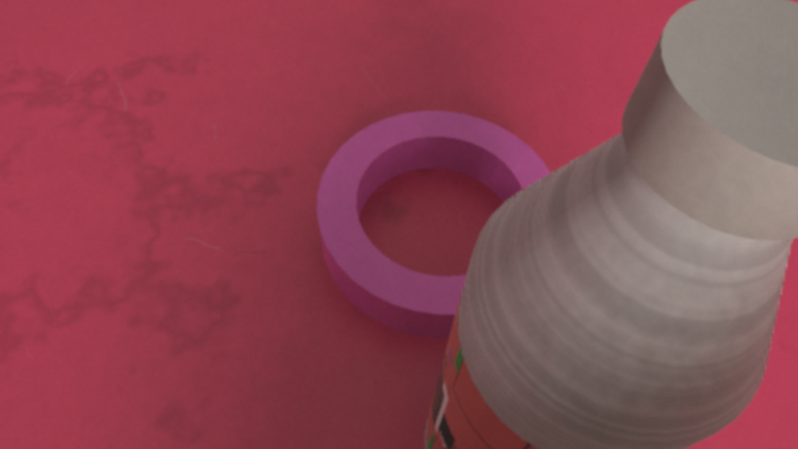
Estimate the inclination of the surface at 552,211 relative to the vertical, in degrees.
Around 25 deg.
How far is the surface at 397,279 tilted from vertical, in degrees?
Around 90 deg.
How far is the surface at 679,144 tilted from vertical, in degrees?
Around 0 deg.
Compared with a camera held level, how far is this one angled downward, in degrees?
Around 57 deg.
